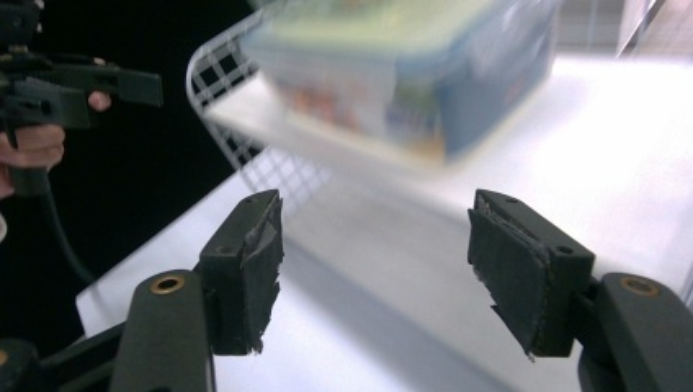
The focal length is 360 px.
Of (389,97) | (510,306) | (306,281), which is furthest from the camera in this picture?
(306,281)

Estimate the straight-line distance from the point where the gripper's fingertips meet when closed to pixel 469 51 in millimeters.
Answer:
94

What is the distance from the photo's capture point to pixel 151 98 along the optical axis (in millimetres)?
290

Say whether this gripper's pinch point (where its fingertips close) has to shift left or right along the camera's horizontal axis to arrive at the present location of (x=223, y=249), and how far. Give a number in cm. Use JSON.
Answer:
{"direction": "left", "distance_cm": 3.4}

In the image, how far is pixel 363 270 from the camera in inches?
15.50

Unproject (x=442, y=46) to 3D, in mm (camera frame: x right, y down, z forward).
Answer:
(40, -62, 148)

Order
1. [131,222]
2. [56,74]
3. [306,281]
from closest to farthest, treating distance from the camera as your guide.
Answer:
1. [56,74]
2. [306,281]
3. [131,222]

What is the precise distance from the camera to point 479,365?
29.1 centimetres

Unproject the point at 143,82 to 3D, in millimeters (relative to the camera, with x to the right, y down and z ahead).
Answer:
(-163, -91, 284)

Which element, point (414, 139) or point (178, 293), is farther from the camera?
point (414, 139)

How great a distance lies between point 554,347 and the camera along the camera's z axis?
2.98 inches

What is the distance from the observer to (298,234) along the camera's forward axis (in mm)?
469

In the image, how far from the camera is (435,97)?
6.19 inches

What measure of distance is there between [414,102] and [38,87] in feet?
0.73

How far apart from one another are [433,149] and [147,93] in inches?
9.39

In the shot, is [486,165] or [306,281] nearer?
[486,165]

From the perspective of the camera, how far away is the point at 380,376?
1.064 ft

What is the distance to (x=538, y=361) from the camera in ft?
0.91

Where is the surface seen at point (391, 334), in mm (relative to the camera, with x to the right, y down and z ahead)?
(45, 136, 349)

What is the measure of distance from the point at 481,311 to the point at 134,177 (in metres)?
0.92

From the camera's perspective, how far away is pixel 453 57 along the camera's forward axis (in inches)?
5.89

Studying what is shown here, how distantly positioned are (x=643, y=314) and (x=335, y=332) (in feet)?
1.11

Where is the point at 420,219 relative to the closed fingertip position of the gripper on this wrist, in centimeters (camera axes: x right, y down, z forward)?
(7.9, 2.2, 30.5)

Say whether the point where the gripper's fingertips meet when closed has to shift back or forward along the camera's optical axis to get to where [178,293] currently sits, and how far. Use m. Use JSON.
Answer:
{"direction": "back", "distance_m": 0.048}

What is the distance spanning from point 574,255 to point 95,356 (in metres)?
0.09

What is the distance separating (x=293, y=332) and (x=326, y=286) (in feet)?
0.20
